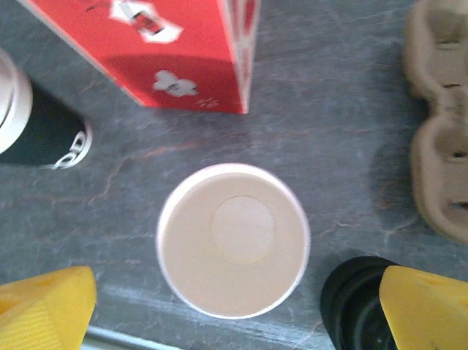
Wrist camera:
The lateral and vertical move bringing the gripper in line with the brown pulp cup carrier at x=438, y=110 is 15.8cm right and 2.0cm up.
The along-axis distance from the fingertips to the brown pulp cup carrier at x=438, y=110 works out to 15.3cm.
